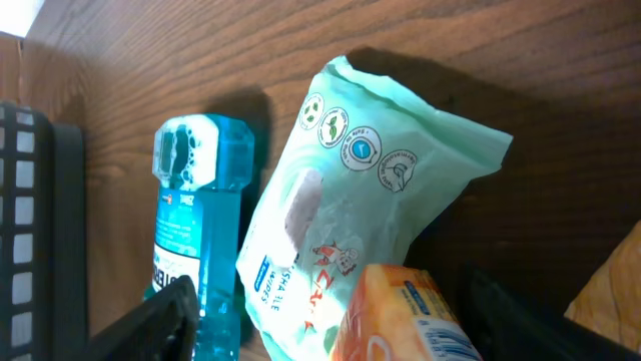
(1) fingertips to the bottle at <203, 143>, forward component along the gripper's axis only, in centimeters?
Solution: Around 7.7 centimeters.
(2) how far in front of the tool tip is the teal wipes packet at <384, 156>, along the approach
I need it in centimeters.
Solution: Around 1.9 centimeters.
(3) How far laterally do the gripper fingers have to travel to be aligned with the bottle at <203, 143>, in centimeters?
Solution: Left by 5.5 centimeters.
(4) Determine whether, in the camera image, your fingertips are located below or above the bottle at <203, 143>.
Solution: Below.
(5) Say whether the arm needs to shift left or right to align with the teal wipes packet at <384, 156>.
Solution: Right.
